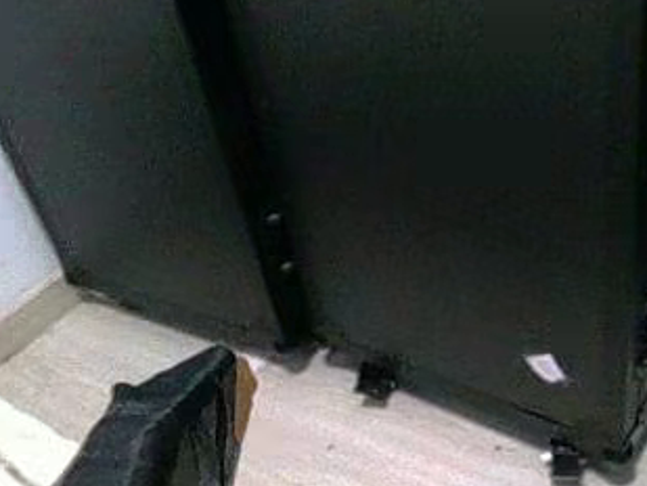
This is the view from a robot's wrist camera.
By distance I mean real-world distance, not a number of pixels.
distance from the point at (x=601, y=376) to the point at (x=158, y=459) is roughly 82 centimeters
The point at (x=220, y=9) has a depth from the camera of 87 centimeters.
The camera sees the point at (x=93, y=304) at a depth of 138 centimeters.
The point at (x=539, y=459) lies at roughly 100 centimeters from the camera.
Measured from the camera, the point at (x=601, y=376) sits behind the point at (x=158, y=459) by 76 centimeters.
